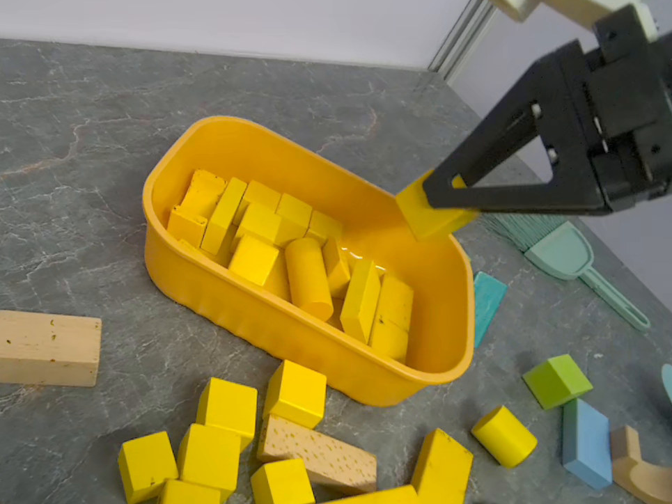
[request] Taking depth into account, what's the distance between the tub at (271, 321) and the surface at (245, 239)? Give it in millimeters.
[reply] 71
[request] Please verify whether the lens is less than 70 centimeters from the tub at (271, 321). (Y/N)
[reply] Y
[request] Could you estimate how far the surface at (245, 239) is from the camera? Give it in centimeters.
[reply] 34.3
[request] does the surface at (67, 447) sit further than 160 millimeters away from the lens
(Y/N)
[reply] Y
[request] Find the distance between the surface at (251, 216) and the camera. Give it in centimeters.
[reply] 37.3
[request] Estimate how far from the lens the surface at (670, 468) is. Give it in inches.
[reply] 17.0
